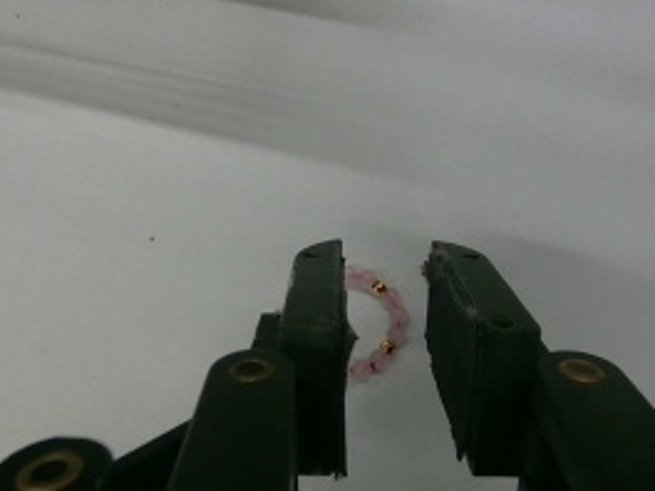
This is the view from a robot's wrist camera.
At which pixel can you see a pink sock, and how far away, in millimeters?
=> The camera can't see the pink sock from here.
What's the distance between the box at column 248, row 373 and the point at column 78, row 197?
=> I can't find the box in this picture.
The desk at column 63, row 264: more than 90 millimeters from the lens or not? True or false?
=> true
